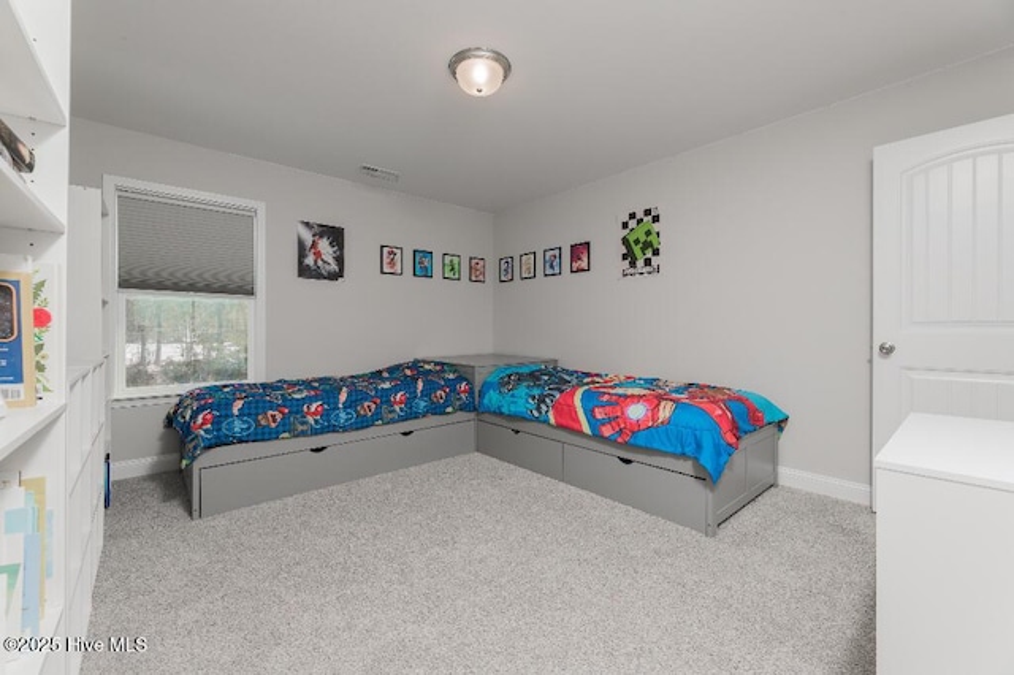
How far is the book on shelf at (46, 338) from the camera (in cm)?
106.7
